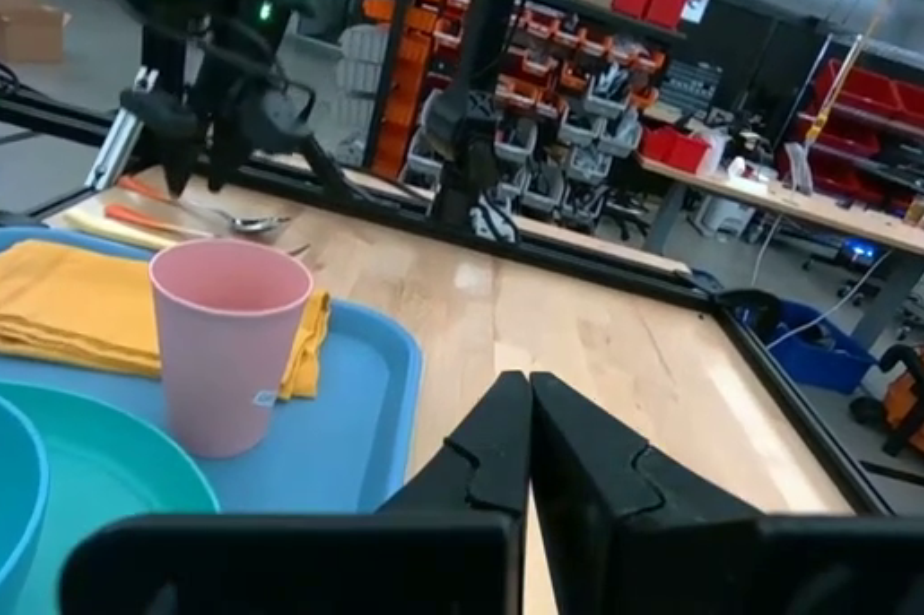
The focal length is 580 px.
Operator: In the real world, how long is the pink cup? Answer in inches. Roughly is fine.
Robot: 5
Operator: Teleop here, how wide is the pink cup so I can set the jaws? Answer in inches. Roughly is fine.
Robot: 3
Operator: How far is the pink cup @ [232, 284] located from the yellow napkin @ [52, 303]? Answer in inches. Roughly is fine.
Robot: 6
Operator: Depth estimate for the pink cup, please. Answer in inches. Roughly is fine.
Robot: 13
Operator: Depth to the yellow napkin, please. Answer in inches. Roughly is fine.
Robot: 15
